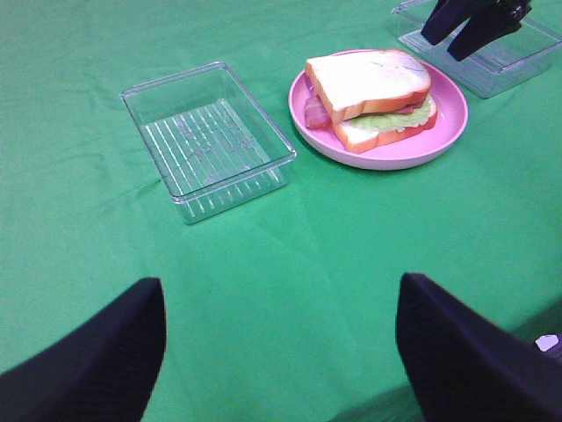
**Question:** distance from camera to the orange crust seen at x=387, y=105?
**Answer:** 49.0 cm

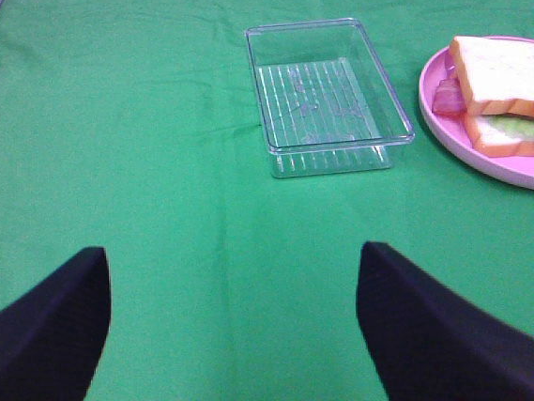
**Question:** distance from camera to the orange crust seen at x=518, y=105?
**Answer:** 43.7 cm

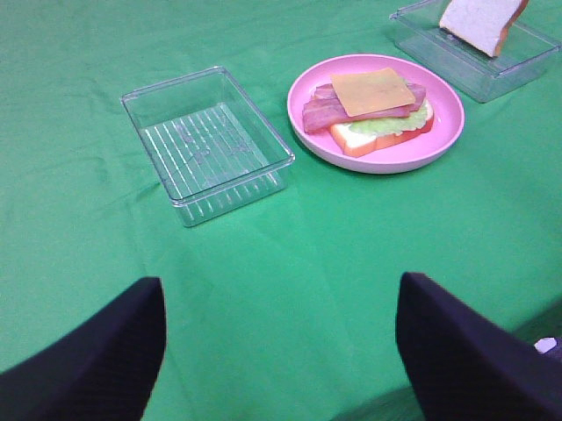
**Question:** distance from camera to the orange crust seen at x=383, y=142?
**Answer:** 50.5 cm

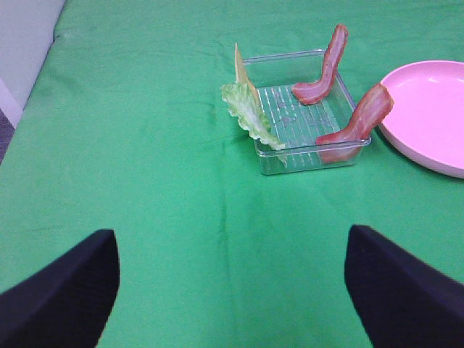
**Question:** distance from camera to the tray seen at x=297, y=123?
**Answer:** 50.4 cm

